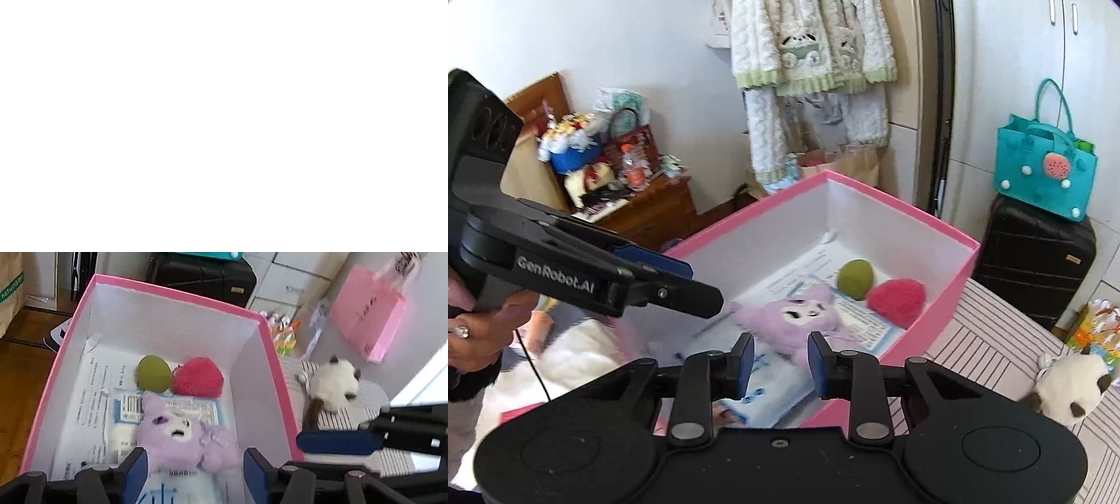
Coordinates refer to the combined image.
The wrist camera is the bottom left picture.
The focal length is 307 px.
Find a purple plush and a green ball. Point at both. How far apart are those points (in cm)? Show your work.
Purple plush: at (180, 438), depth ≈ 25.8 cm
Green ball: at (152, 374), depth ≈ 34.6 cm
Gap in the image plane ≈ 6.8 cm
Depth gap = 34.6 − 25.8 = 8.8 cm
Straight-line distance = √(gap in the image plane² + depth gap²) = √(6.8² + 8.8²) = 11.1 cm
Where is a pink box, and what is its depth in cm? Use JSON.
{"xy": [273, 360], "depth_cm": 30.9}
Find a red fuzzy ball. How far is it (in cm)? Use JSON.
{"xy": [197, 381], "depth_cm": 35.8}
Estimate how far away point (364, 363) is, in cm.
104.4
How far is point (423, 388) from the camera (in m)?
0.838
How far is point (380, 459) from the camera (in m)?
0.414
